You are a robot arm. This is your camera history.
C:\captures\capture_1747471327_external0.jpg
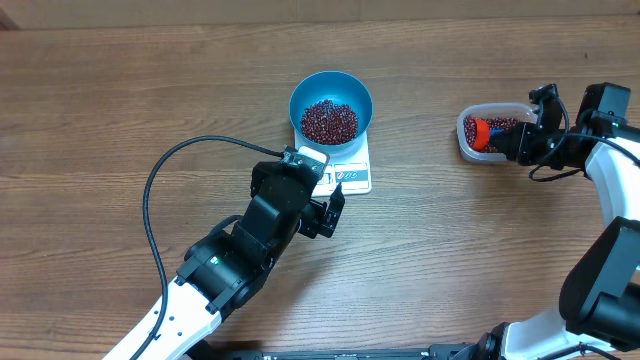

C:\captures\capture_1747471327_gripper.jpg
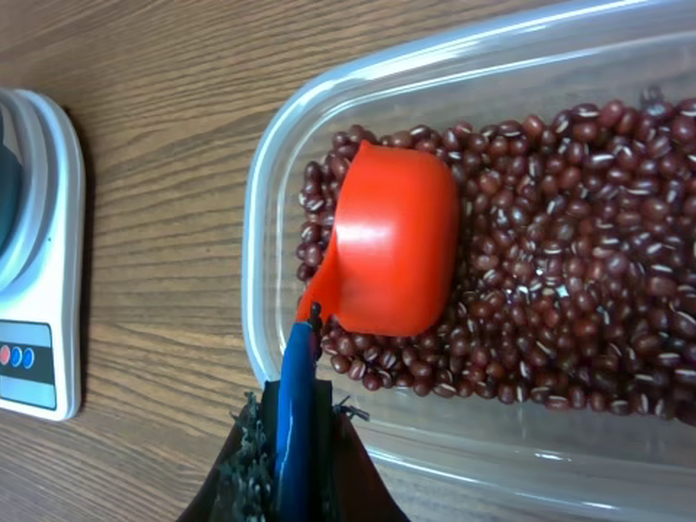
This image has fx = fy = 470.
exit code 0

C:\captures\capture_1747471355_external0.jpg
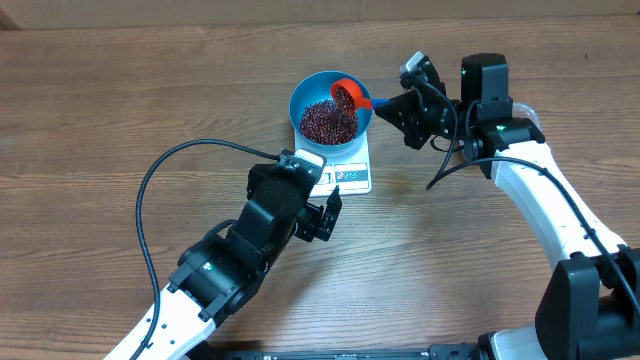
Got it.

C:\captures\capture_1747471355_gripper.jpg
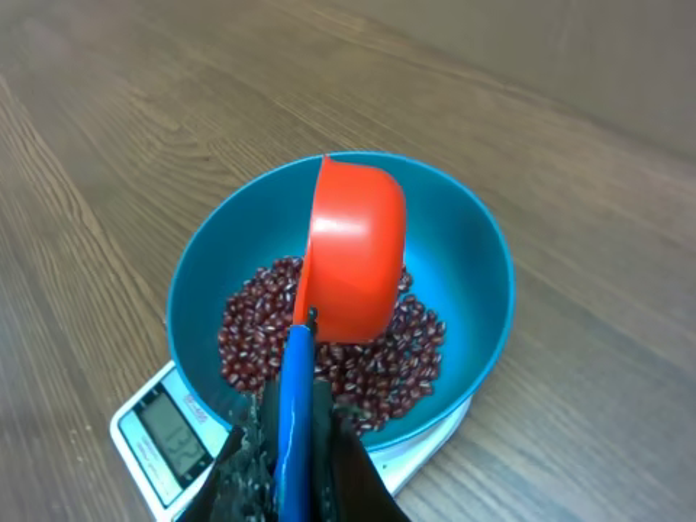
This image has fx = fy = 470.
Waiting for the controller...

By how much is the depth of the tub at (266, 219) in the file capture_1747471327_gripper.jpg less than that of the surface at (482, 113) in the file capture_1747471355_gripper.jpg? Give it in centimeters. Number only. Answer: 28.4
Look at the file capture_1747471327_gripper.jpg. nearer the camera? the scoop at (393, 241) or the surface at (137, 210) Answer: scoop at (393, 241)
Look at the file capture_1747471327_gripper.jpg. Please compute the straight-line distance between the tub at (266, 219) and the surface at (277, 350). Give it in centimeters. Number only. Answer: 4.2
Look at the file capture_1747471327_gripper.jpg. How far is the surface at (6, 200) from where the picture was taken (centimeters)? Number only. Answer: 25.3
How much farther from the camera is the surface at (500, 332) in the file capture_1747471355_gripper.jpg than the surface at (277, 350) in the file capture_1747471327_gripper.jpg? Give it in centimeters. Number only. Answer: 5.3
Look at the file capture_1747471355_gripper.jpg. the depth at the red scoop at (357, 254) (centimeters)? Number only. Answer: 14.0
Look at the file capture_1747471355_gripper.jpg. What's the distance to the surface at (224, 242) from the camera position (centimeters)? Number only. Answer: 27.2
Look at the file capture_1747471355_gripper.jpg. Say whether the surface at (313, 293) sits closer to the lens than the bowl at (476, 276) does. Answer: yes
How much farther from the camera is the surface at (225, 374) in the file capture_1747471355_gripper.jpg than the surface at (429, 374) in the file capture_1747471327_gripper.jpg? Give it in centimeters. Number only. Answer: 8.1
